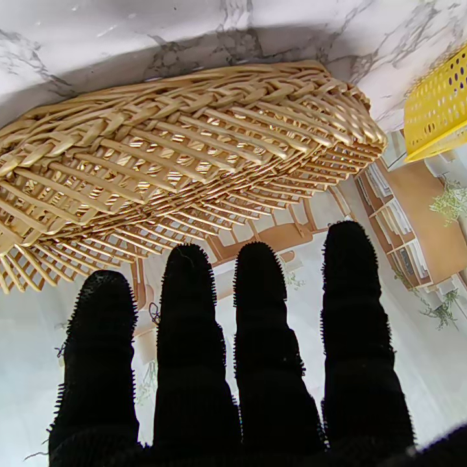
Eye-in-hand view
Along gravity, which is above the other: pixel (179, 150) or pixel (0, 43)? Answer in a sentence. Of pixel (179, 150) and pixel (0, 43), pixel (179, 150) is higher.
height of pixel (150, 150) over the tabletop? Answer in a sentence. Pixel (150, 150) is 4.9 cm above the tabletop.
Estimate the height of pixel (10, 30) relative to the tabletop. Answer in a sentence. Relative to the tabletop, the height of pixel (10, 30) is 0.0 cm.
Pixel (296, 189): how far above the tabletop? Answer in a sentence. Pixel (296, 189) is 6.2 cm above the tabletop.
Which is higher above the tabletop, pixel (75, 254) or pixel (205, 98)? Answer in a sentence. Of pixel (75, 254) and pixel (205, 98), pixel (75, 254) is higher.
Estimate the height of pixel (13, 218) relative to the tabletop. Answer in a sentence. Pixel (13, 218) is 5.7 cm above the tabletop.
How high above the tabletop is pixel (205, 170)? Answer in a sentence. Pixel (205, 170) is 6.7 cm above the tabletop.
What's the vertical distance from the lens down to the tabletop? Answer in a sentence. The camera is 12.0 cm above the tabletop.
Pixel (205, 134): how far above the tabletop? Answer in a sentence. Pixel (205, 134) is 4.8 cm above the tabletop.
